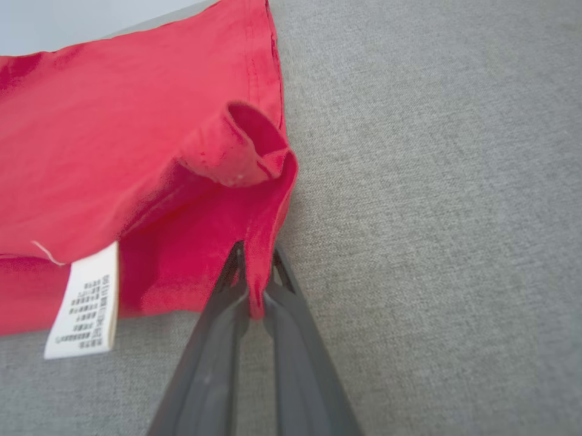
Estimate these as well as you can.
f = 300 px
At what distance from the camera does the white care label at (84, 302) appear? [centimetres] Use a full sentence.
Along the camera's viewing axis, the white care label at (84, 302) is 9.3 cm out.

how far apart point (372, 274) and the white care label at (84, 302)
[centimetres] Use a full sentence.
A straight line from point (372, 274) to the white care label at (84, 302) would be 10.1 cm long.

Report the depth value at point (564, 414). [centimetres] Tell me briefly.
The picture puts point (564, 414) at a depth of 8.1 cm.

